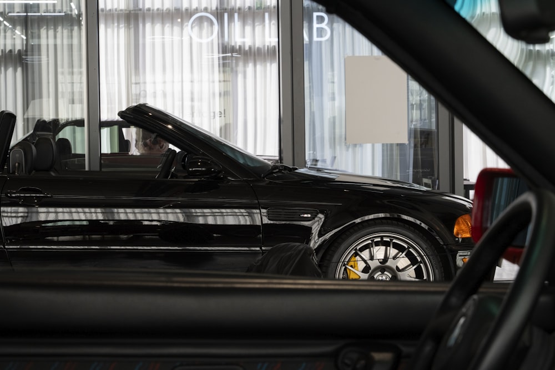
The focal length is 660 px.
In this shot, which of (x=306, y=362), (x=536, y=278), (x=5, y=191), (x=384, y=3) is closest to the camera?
(x=536, y=278)

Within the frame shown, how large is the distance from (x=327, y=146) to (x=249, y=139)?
107 cm

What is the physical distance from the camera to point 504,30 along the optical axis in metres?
1.05

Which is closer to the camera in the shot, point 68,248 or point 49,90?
point 68,248

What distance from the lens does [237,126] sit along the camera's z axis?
8992mm

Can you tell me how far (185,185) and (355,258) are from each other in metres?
1.28

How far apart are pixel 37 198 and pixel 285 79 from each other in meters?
4.89

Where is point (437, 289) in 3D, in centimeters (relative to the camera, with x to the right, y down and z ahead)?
(38, 25, 158)

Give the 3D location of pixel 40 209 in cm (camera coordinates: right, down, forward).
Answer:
(-158, 17, 440)

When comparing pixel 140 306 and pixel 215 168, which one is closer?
pixel 140 306

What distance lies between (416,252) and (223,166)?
1.48m

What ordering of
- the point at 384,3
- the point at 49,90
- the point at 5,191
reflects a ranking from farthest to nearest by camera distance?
the point at 49,90
the point at 5,191
the point at 384,3

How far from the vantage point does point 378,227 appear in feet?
15.0

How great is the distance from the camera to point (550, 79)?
47.4 inches

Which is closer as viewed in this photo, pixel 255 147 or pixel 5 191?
pixel 5 191

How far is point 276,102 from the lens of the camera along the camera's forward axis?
899cm

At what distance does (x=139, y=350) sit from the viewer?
1456 millimetres

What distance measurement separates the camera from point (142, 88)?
8.83 meters

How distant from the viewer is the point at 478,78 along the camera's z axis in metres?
1.11

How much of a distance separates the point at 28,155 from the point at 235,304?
136 inches

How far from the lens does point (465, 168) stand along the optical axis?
360 inches

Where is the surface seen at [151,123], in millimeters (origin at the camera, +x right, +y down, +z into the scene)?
(-886, -434, 4656)

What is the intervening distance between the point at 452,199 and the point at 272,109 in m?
4.53
